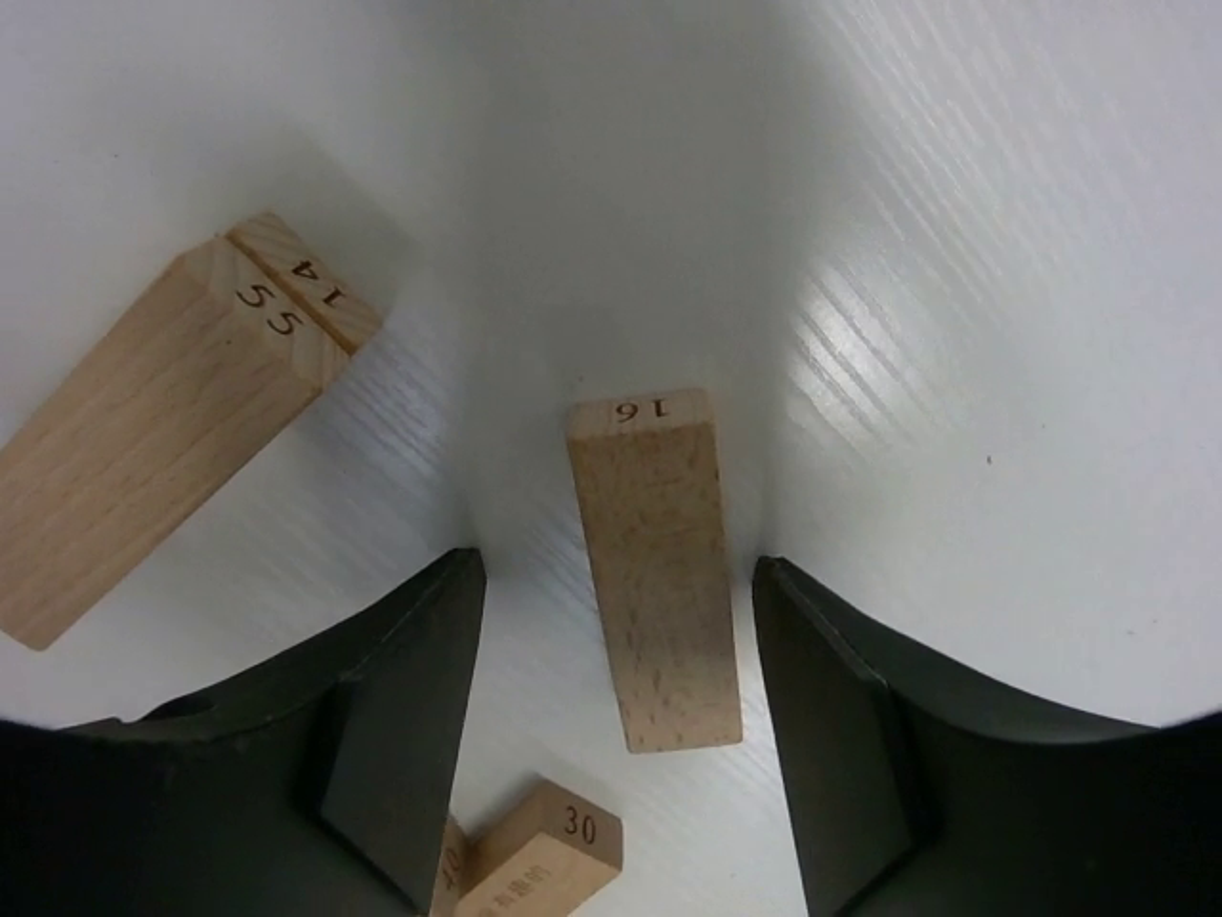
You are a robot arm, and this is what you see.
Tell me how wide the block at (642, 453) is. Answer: Approximately 2.4 cm.
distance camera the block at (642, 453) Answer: Approximately 12.2 cm.
